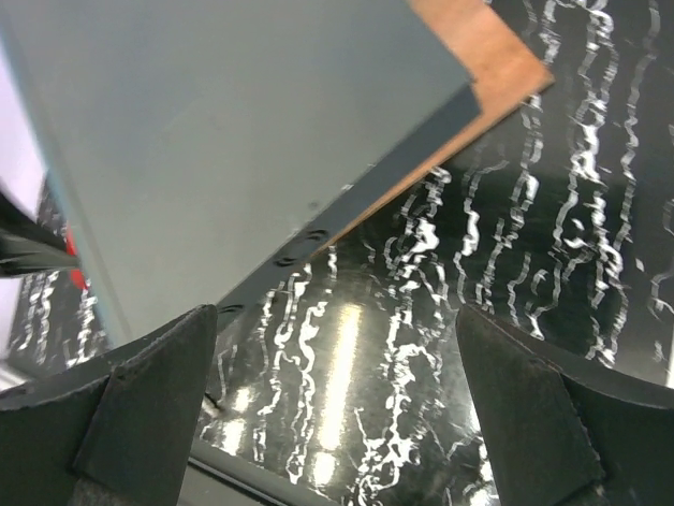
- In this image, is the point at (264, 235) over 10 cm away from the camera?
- yes
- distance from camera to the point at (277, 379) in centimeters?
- 58 cm
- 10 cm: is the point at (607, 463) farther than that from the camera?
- no
